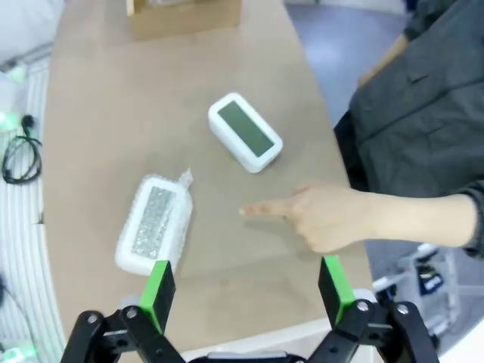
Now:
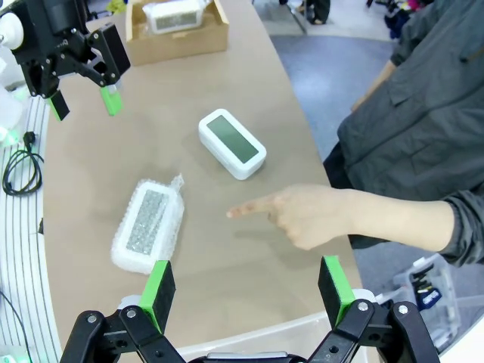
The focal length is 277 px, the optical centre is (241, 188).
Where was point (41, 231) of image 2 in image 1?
[42, 222]
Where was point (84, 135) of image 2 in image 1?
[83, 121]
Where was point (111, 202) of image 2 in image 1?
[114, 196]
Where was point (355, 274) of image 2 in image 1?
[368, 275]
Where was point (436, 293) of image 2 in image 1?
[438, 279]
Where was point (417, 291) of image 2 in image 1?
[420, 276]
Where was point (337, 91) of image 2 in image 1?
[350, 64]
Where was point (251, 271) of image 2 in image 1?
[263, 271]
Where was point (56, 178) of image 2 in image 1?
[54, 170]
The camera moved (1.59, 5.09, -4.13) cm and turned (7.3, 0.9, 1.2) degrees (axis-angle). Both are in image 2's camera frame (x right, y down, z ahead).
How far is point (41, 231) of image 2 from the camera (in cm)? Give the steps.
Match in image 1: (42, 222)
Lens distortion: too large to triangulate
Depth: about 55.6 cm
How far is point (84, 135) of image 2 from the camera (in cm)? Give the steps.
Match in image 1: (83, 121)
Lens distortion: too large to triangulate
Depth: about 53.1 cm
